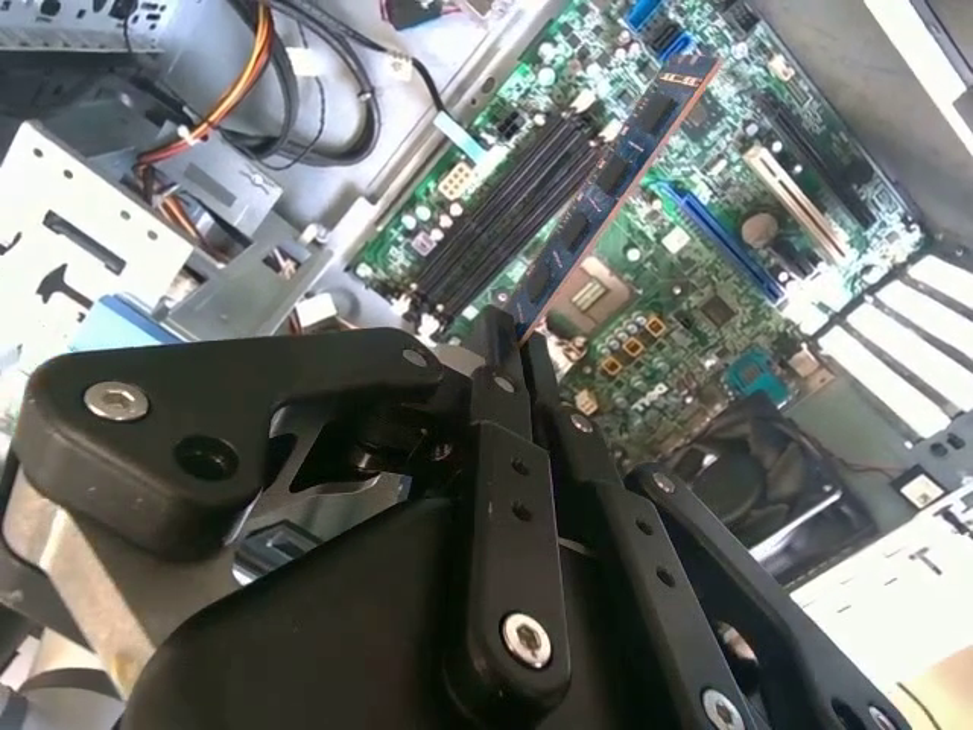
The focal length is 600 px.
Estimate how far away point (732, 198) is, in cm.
33.8
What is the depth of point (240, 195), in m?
0.30
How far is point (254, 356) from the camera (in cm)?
8.9
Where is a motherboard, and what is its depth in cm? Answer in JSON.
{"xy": [765, 219], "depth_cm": 33.8}
